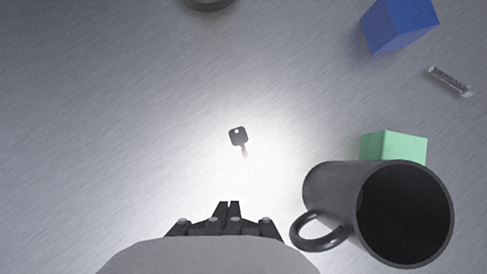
move needed by the fingertips to reach point (14,45), gripper frame
A. 25.0 cm left / 15.2 cm up / 11.6 cm forward B. 25.0 cm left / 15.2 cm down / 11.6 cm forward C. 25.0 cm right / 15.2 cm down / 11.6 cm forward D. 25.0 cm right / 15.2 cm up / 11.6 cm forward
A. 25.0 cm left / 15.2 cm up / 11.6 cm forward
How much space is there between your fingertips and the block @ (393,146)?
A. 5.0 cm B. 17.9 cm C. 9.4 cm
B. 17.9 cm
From the tips of the fingers, how far forward along the approach axis is the key?
A. 11.0 cm B. 6.1 cm
A. 11.0 cm
What's the fingertip-to-target distance if the target is the cube @ (397,23)?
A. 25.3 cm B. 48.5 cm
A. 25.3 cm
What do the fingertips have to move, sideways, up/down and forward/back, to reach the bolt?
A. 26.0 cm left / 11.2 cm up / 12.8 cm forward B. 26.0 cm left / 11.2 cm down / 12.8 cm forward C. 26.0 cm right / 11.2 cm down / 12.8 cm forward D. 26.0 cm right / 11.2 cm up / 12.8 cm forward
D. 26.0 cm right / 11.2 cm up / 12.8 cm forward
Is the mug leftwards compared to the claw?
A. Yes B. No
B. No
how far from point (475,58) are the gripper tips right now
A. 36.6 cm B. 23.6 cm C. 15.2 cm
A. 36.6 cm
